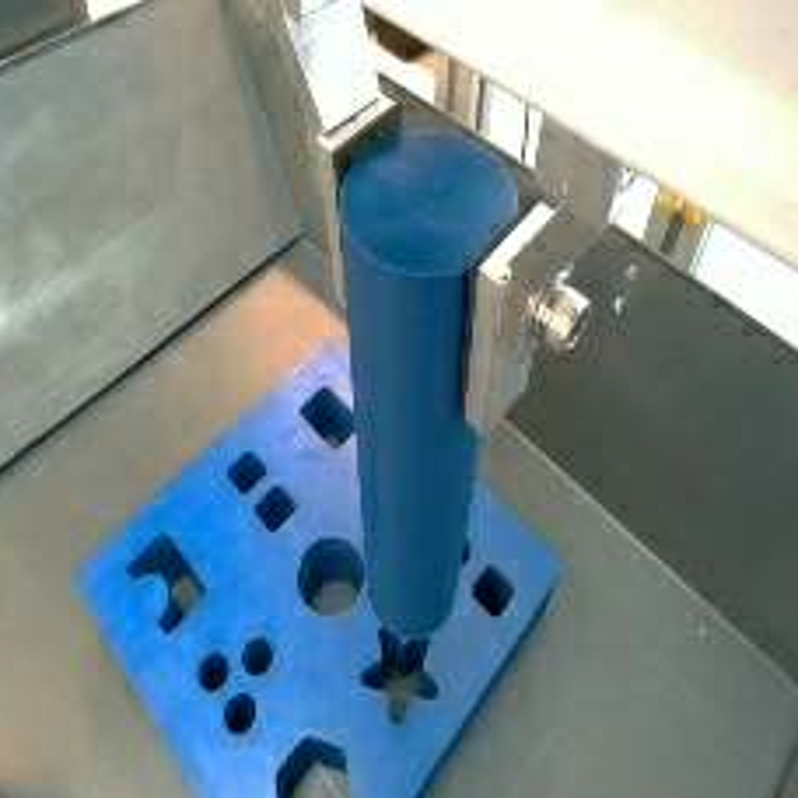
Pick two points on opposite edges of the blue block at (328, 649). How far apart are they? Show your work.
Physical size ≈ 23.0 cm
Edge pixels: (167, 488), (442, 762)
Size in pixels = √((442 − 167)² + (762 − 488)²) = 388 px
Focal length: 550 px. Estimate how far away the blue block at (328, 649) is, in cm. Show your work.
Depth = focal length × physical size / size in pixels = 550 × 23.0 / 388 = 32.6 cm
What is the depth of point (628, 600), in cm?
40.6
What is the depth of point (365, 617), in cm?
34.3
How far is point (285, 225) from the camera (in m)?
0.571
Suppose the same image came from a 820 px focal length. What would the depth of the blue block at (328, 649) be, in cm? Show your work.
Depth = focal length × physical size / size in pixels = 820 × 23.0 / 388 = 48.6 cm
